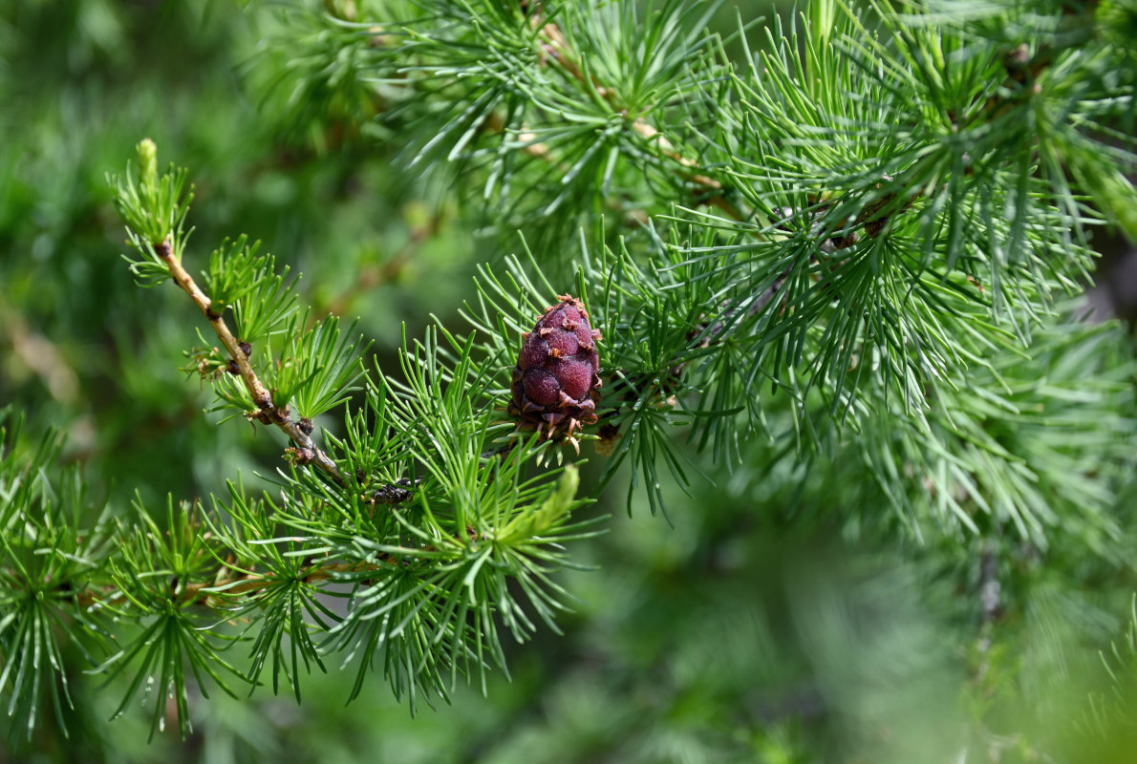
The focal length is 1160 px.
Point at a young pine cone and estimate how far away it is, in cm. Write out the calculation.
Position in the image: (558, 371)
Edges: (549, 436), (568, 294)
Apparent size = sqrt((568 - 549)**2 + (436 - 294)**2) = 143 px
True size ~ 2.5 cm
Distance = focal length * true size / apparent size = 1160 * 2.5 / 143 = 20.3 cm
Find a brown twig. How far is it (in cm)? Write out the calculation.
Position in the image: (248, 374)
Edges: (160, 244), (341, 485)
Apparent size = sqrt((341 - 160)**2 + (485 - 244)**2) = 301 px
True size ~ 5.4 cm
Distance = focal length * true size / apparent size = 1160 * 5.4 / 301 = 20.8 cm
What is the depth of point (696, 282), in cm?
22.0
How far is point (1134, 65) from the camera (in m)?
0.170
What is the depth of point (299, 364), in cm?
20.9
